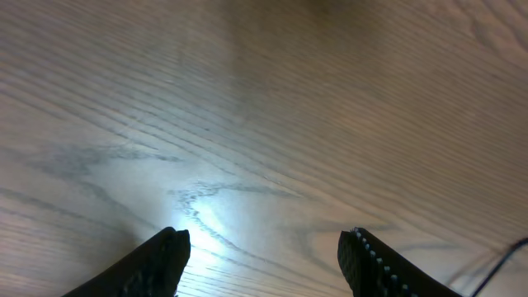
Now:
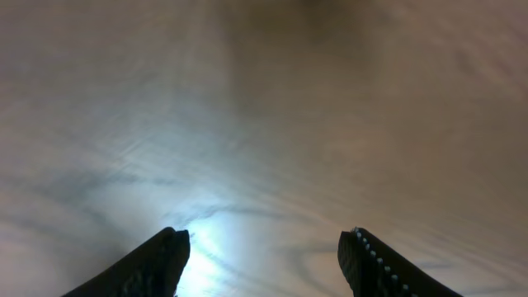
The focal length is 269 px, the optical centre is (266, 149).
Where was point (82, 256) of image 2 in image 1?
[86, 234]
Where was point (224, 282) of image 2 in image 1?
[229, 260]
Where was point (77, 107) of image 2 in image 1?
[77, 79]
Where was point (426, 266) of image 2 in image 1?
[431, 246]
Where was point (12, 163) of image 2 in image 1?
[12, 138]
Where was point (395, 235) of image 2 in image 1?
[400, 214]
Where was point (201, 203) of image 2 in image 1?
[205, 180]
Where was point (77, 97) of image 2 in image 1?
[77, 69]
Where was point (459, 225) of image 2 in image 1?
[465, 205]
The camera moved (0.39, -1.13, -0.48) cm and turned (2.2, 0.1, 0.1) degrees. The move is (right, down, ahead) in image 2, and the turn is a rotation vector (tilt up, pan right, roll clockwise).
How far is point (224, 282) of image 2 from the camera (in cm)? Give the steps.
In image 1: (229, 260)
Lens distortion: small
With the camera's turn undone = (229, 260) rotated by (-2.2, -0.1, -0.1) degrees = (228, 272)
Disparity in y = 272 - 282 = -10 px
Pixels from centre = 272 - 149 = 123 px
Depth = (focal length * move down - pixels from centre * move ahead) / disparity = (269 * (-1.13) - 123 * (-0.48)) / (-10) = (-303.97 - (-59.04)) / (-10) = -244.93 / (-10) = 24.5 cm
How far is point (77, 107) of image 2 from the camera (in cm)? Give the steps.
In image 1: (77, 79)
Lens distortion: small
With the camera's turn undone = (77, 79) rotated by (-2.2, -0.1, -0.1) degrees = (78, 90)
Disparity in y = 90 - 107 = -17 px
Pixels from centre = 90 - 149 = -59 px
Depth = (focal length * move down - pixels from centre * move ahead) / disparity = (269 * (-1.13) - (-59) * (-0.48)) / (-17) = (-303.97 - 28.32) / (-17) = -332.29 / (-17) = 19.5 cm
